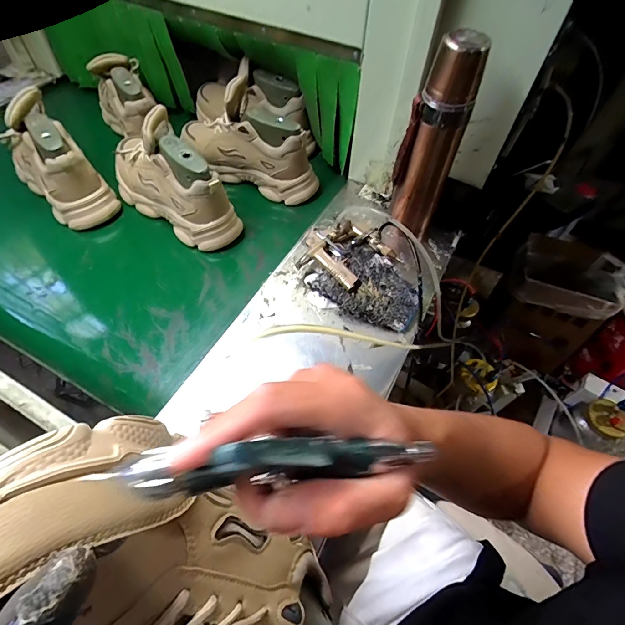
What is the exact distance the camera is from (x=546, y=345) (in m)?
1.119

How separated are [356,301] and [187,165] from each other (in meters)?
0.318

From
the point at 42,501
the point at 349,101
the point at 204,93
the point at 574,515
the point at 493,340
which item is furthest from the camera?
the point at 493,340

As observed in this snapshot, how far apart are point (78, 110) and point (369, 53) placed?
82.4 cm

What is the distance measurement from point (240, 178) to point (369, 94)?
11.22 inches

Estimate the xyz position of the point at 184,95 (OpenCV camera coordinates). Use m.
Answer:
(-0.286, -0.486, 0.819)

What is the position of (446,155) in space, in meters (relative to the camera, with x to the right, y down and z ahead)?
(0.192, -0.226, 0.524)

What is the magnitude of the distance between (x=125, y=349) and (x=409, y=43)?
569 mm

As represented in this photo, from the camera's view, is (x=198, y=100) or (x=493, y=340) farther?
(x=493, y=340)

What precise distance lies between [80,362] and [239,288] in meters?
0.251

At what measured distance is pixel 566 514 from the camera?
10.65 inches

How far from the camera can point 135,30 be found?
72.6 cm

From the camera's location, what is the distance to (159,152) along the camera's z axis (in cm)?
57.1

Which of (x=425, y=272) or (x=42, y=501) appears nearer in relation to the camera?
(x=42, y=501)

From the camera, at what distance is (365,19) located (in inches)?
20.21

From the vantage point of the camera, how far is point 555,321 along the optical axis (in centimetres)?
104.6

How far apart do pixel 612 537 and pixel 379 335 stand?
32.1 centimetres

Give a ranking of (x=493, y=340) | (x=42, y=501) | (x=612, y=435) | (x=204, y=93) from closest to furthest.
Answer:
(x=42, y=501)
(x=204, y=93)
(x=612, y=435)
(x=493, y=340)

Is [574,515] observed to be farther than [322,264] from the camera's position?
No

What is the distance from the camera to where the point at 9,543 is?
0.131 meters

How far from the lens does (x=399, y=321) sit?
0.513 metres

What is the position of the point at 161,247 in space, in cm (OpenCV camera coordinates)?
(-25.7, -11.1, 62.2)

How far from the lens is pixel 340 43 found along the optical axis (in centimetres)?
55.7
